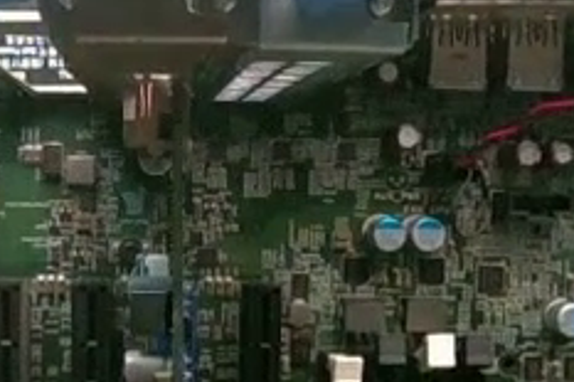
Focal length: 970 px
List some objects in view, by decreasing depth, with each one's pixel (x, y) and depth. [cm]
blue capacitor: [427, 232]; 23.0 cm
blue capacitor: [385, 232]; 22.9 cm

